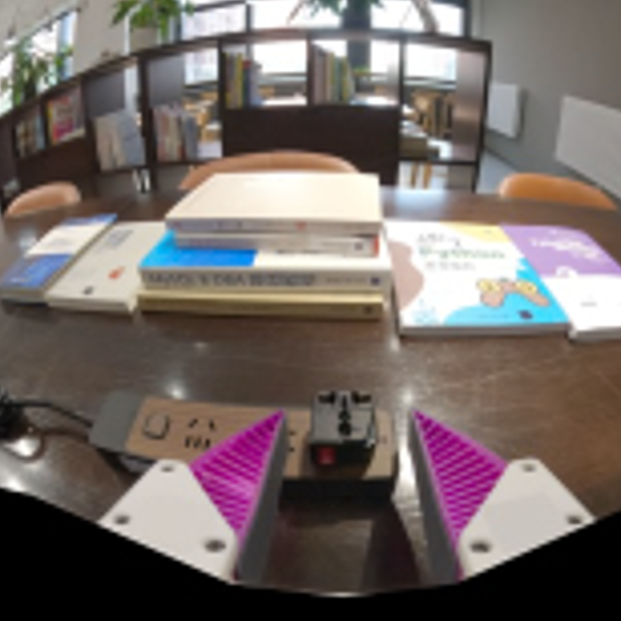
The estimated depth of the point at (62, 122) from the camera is one thousand four hundred eighteen millimetres.
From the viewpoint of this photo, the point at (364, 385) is two hundred eighty-eight millimetres away.
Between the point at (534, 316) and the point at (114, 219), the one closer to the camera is the point at (534, 316).
